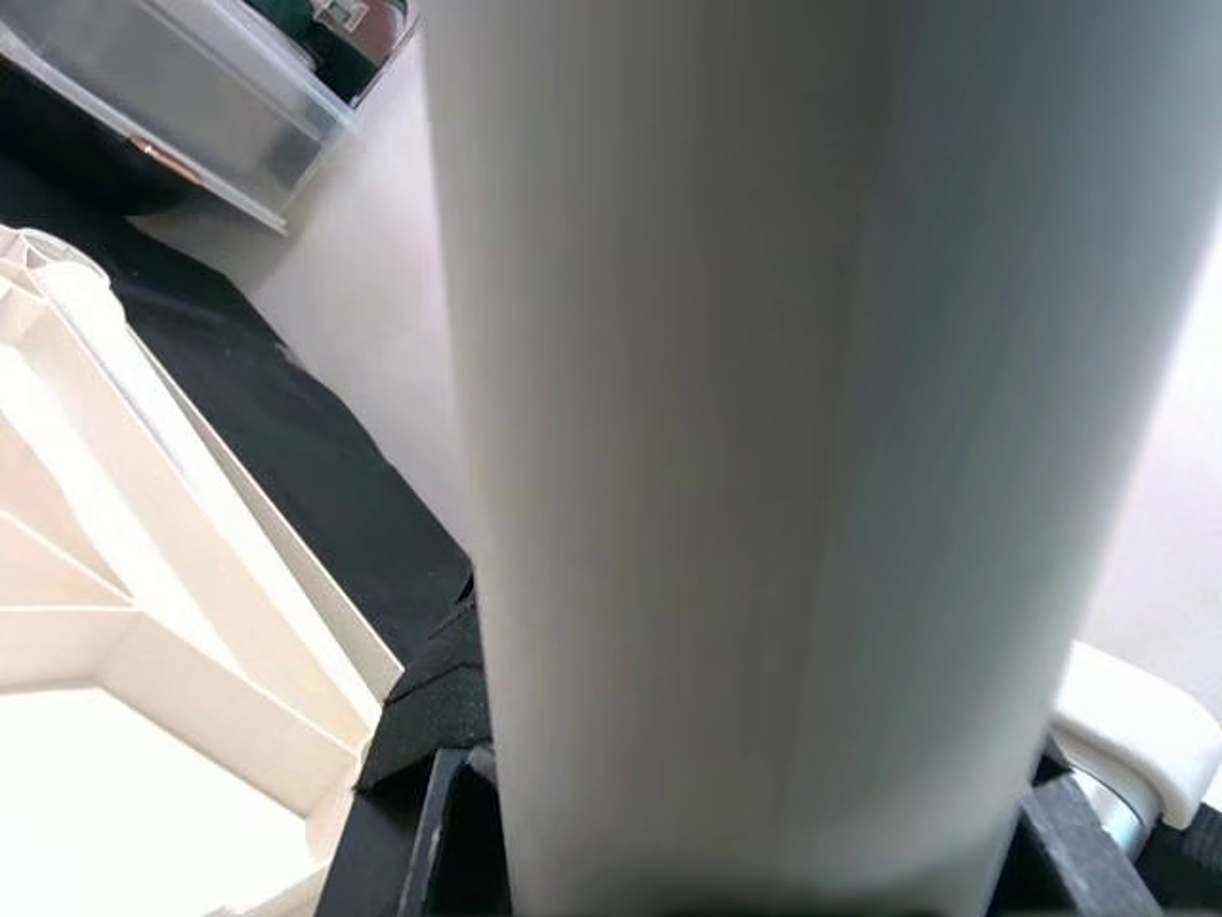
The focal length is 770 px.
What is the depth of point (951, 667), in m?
0.048
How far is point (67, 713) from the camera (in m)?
0.273
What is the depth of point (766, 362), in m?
0.039
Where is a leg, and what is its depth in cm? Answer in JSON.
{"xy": [726, 480], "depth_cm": 4.1}
